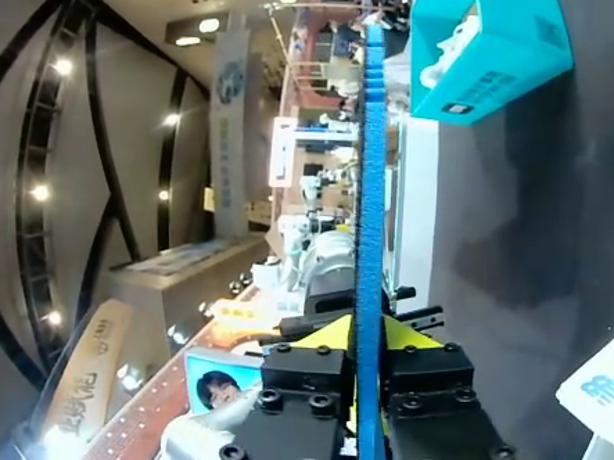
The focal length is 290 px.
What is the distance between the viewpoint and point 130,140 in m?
5.323

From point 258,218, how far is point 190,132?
2.970 meters

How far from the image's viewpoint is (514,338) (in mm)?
347

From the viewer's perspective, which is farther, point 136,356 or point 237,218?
point 237,218

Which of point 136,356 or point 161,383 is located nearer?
point 161,383

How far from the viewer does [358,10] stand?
4.786 m

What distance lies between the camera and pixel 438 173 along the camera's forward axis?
2.534ft

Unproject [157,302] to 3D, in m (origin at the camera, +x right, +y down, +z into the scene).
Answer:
(-2.797, 1.334, 4.752)

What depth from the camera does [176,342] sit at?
458.0cm

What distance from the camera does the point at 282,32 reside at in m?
5.302

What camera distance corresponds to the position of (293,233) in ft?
5.488

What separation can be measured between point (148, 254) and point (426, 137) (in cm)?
692.8

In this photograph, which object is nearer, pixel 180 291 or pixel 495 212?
pixel 495 212

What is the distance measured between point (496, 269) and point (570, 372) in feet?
0.808

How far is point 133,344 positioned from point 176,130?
198.43 inches

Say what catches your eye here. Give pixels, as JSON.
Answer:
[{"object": "insole", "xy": [370, 202]}]

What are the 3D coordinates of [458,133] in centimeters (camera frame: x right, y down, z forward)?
(36.6, -23.9, 62.1)

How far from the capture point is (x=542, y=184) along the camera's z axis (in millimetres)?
300
